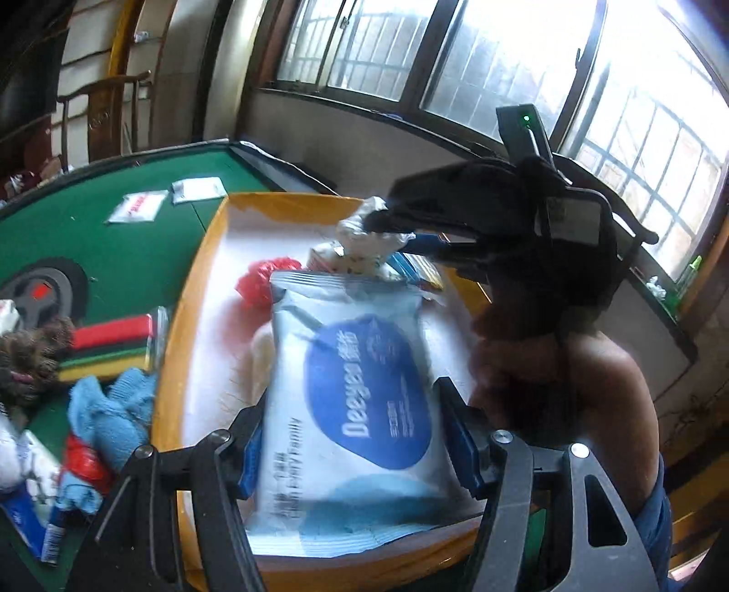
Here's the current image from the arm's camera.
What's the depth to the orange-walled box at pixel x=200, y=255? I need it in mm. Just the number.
186

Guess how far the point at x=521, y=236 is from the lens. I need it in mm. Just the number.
104

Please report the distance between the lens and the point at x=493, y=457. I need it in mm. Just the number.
72

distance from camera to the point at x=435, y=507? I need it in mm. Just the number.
83

